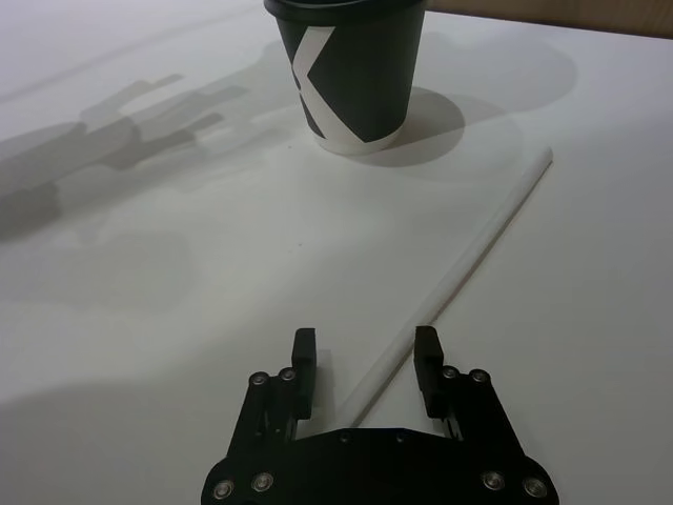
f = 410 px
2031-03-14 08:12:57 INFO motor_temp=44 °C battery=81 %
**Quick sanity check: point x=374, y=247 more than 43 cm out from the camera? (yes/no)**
No.

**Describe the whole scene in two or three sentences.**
A black two-fingered gripper reaches in from the bottom of the picture over a white table. A thin white stick-like object lies diagonally on the table, running between the gripper's fingers. Behind it stands a dark cup with a white pattern and a dark lid, and soft shadows fall across the surface.

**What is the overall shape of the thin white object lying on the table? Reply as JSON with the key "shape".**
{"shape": "long, thin and straight"}

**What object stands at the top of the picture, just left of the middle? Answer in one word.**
Cup

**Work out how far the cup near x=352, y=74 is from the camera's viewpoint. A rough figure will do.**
Roughly 21 cm.

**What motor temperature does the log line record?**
44 °C

